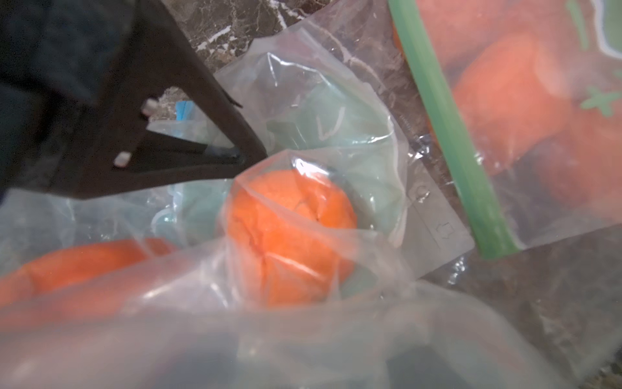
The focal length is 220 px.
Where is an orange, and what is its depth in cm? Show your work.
Position in the image: (510, 91)
Edge pixels: (479, 56), (539, 141)
Size in the image = √((539 − 479)² + (141 − 56)²) = 104 px
Actual size ≈ 4.5 cm
Depth = focal length × actual size / size in the image = 220 × 4.5 / 104 = 9.5 cm
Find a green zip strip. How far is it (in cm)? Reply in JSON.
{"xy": [497, 245], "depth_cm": 8.3}
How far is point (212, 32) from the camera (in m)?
0.212
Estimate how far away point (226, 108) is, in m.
0.091
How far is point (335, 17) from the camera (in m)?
0.210
